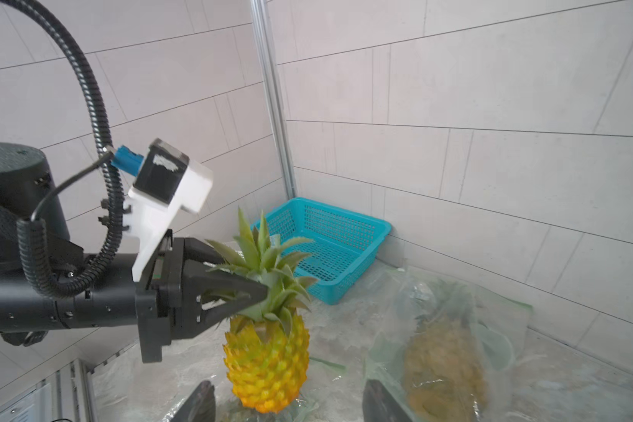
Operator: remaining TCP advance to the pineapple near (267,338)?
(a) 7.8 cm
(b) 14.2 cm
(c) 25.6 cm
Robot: (b) 14.2 cm
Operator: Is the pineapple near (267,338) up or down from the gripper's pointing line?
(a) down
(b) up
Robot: (a) down
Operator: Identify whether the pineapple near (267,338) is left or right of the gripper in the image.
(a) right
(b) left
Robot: (b) left
